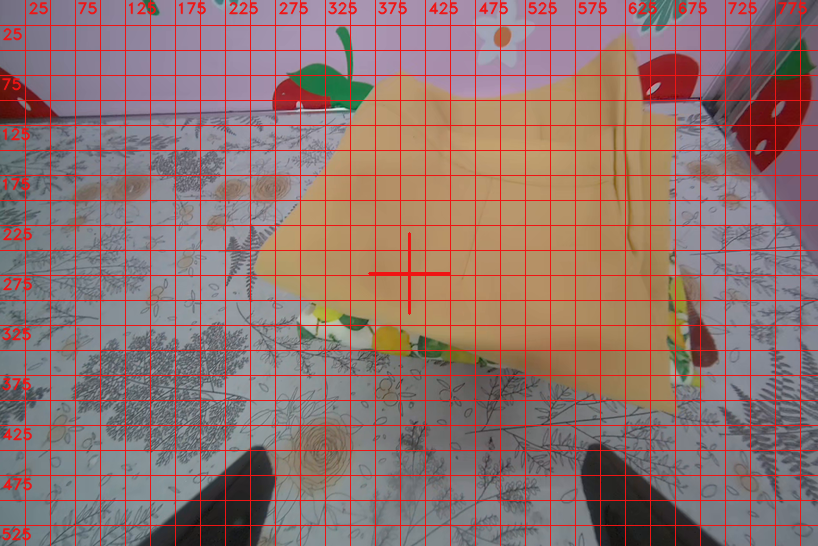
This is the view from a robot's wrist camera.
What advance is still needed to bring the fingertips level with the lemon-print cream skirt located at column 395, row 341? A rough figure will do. approx. 9 centimetres
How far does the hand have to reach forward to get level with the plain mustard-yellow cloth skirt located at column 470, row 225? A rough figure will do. approx. 14 centimetres
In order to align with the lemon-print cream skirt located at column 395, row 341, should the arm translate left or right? left
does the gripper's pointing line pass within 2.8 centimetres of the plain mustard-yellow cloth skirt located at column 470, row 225 no
